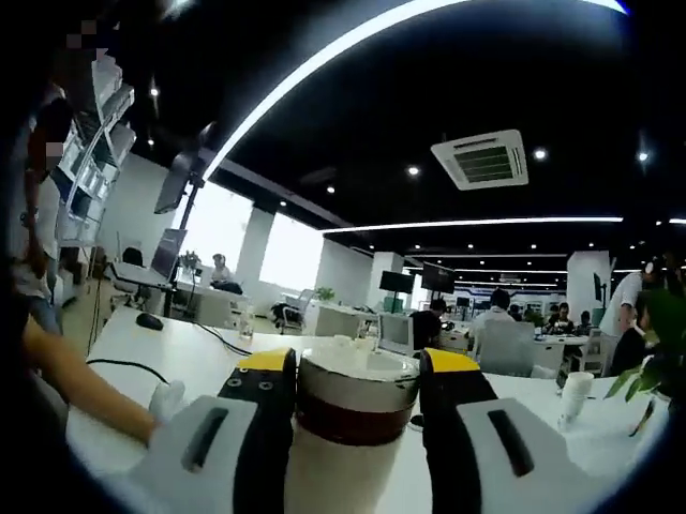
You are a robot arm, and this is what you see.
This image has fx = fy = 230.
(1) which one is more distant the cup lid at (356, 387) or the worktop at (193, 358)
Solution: the worktop
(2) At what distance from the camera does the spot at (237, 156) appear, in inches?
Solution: 131.9 in
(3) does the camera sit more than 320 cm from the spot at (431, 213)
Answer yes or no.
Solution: yes
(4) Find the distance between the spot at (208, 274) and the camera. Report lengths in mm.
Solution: 1985 mm
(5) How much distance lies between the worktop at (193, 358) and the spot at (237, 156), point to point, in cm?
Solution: 387.3 cm
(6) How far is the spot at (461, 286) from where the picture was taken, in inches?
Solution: 207.4 in
